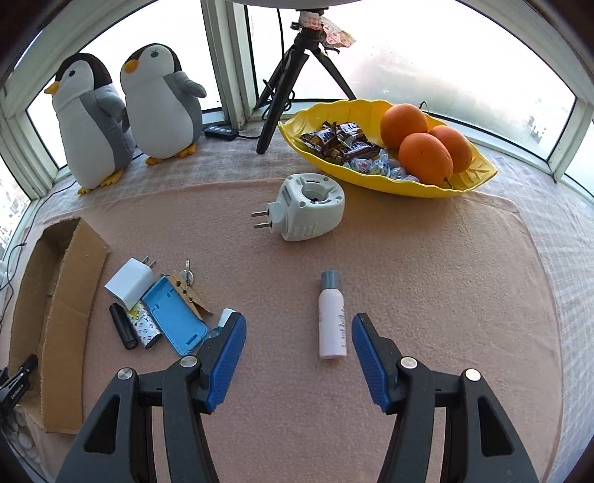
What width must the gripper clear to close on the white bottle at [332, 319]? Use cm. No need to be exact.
2 centimetres
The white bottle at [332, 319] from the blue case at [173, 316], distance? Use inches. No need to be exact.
6 inches
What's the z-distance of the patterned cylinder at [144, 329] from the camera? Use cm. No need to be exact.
17 centimetres
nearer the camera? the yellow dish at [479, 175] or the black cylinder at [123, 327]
the black cylinder
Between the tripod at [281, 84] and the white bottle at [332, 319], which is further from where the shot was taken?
the tripod
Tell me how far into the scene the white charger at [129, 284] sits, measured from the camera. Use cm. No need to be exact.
17 centimetres
